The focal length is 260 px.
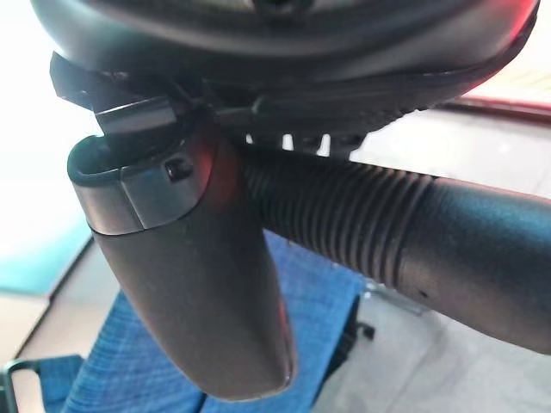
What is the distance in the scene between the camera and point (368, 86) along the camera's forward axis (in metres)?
0.052

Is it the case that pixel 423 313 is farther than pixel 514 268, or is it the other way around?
pixel 423 313

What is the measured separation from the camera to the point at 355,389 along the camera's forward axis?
63.4cm

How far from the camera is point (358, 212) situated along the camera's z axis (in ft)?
0.201

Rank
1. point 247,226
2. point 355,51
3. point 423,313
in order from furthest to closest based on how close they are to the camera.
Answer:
point 423,313, point 247,226, point 355,51

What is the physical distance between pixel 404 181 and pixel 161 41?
0.056m

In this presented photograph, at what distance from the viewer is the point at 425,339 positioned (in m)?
0.591

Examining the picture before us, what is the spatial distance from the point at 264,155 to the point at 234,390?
7.1cm

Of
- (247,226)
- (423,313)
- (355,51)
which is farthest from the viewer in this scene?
(423,313)

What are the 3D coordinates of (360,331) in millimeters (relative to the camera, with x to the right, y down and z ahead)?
(226, 307, 678)

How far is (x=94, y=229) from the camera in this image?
0.183 ft

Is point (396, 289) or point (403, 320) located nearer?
point (396, 289)

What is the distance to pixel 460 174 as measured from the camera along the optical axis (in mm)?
670

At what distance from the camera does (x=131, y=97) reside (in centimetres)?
5.2

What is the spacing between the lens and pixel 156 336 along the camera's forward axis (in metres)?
0.067

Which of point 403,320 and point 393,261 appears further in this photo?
point 403,320

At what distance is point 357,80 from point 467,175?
77.9 cm

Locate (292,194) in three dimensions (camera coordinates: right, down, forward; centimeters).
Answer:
(0.5, -0.6, 7.2)

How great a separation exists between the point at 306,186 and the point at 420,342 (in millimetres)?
688

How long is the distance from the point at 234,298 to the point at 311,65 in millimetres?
55

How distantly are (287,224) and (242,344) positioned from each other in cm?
3.5

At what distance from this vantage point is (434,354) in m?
0.571

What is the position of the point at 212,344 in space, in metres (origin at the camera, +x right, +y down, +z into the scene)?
(-0.016, 0.034, 0.068)
